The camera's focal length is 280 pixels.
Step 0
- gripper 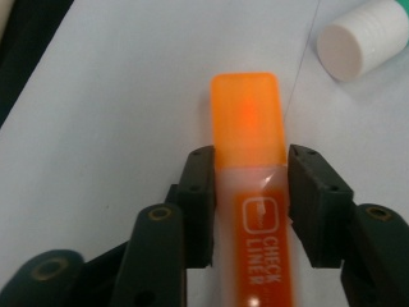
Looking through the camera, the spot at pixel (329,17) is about 5.1 inches away.
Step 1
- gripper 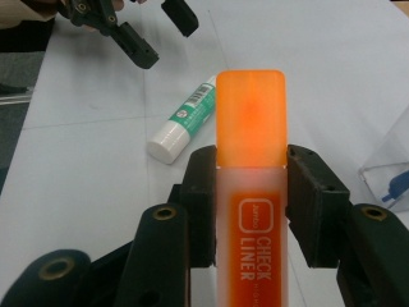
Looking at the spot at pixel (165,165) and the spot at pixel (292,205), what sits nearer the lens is the spot at pixel (292,205).
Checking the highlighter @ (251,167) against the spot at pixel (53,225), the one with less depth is the highlighter @ (251,167).
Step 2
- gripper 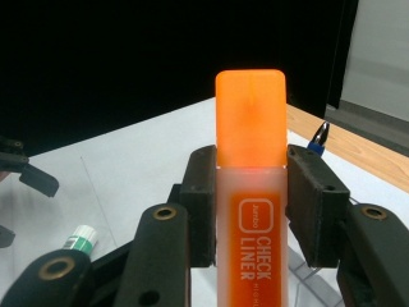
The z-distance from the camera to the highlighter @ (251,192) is 3.6 inches.
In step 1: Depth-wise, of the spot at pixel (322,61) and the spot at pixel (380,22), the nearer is the spot at pixel (322,61).
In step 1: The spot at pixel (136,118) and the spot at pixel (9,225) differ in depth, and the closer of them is the spot at pixel (9,225).
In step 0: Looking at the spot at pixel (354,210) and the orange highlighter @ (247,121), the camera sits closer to the spot at pixel (354,210).
